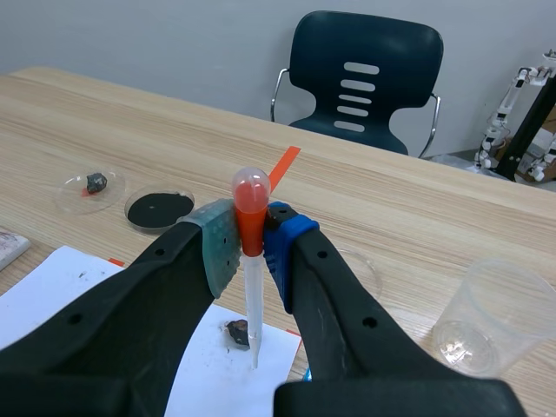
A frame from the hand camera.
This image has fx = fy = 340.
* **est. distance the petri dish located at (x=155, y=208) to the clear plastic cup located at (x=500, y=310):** 16in
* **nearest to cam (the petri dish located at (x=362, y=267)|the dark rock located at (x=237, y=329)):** the dark rock
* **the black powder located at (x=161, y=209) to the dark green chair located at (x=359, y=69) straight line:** 34in
